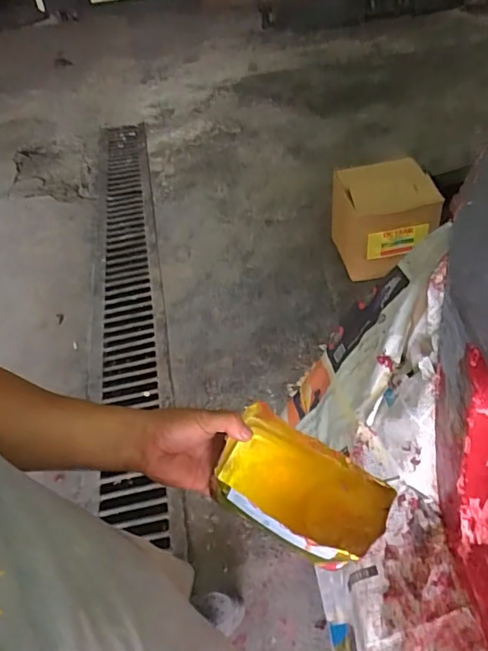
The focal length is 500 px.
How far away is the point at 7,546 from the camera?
265 millimetres

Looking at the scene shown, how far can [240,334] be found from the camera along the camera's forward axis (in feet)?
5.940

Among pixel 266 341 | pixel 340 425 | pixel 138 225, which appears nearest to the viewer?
pixel 340 425

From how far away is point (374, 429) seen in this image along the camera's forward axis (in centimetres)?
68.8

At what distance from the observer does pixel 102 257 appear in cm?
231.2

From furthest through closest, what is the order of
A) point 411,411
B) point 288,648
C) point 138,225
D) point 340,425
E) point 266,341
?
point 138,225 > point 266,341 > point 288,648 > point 340,425 > point 411,411

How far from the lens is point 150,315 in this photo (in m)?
1.915

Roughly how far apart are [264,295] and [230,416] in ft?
4.806

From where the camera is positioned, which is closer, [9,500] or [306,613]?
[9,500]

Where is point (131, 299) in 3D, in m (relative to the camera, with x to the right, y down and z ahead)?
(-0.457, -0.107, 2.017)

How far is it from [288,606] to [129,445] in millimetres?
912

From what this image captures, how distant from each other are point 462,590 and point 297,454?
10.33 inches

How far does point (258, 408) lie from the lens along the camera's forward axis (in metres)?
0.555

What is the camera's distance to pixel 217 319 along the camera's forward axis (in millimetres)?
1858

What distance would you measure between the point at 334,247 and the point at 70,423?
161.9 centimetres

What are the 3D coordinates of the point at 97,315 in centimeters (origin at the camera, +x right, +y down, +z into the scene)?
(-58.6, -3.9, 199.7)

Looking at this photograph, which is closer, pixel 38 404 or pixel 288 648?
pixel 38 404

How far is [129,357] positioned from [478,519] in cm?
145.5

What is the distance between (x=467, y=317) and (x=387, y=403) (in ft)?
0.675

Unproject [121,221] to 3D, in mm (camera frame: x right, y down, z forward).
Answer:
(-604, -510, 2451)

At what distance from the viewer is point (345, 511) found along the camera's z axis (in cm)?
52.6

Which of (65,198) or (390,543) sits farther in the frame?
(65,198)

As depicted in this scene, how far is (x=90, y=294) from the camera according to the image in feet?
6.890
